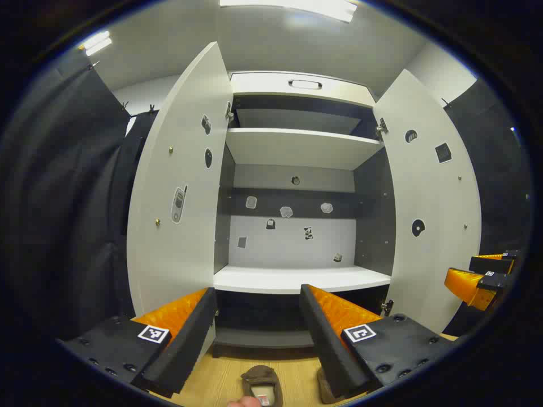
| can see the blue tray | No |
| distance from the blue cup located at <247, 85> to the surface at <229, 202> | Can't see any blue cup |
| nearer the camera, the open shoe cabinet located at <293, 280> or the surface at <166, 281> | The surface at <166, 281> |
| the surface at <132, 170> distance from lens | 823 millimeters |
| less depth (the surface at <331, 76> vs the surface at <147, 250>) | The surface at <147, 250> |
